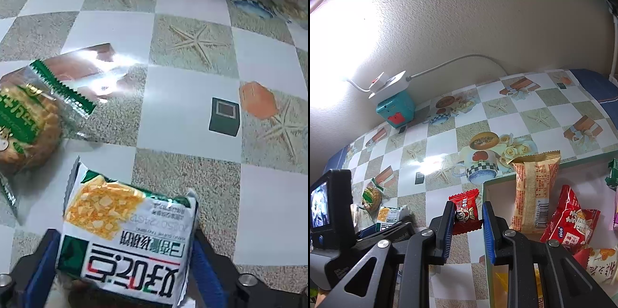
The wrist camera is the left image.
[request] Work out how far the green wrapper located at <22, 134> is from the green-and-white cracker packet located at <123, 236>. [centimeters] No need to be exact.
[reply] It comes to 8 centimeters.
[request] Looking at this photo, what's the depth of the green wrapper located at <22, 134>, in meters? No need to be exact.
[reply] The green wrapper located at <22, 134> sits about 0.12 meters away.
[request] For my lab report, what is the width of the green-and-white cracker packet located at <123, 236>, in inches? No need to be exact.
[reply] Just about 2 inches.
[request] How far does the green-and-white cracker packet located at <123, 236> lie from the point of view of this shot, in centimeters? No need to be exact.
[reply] It's 10 centimeters away.
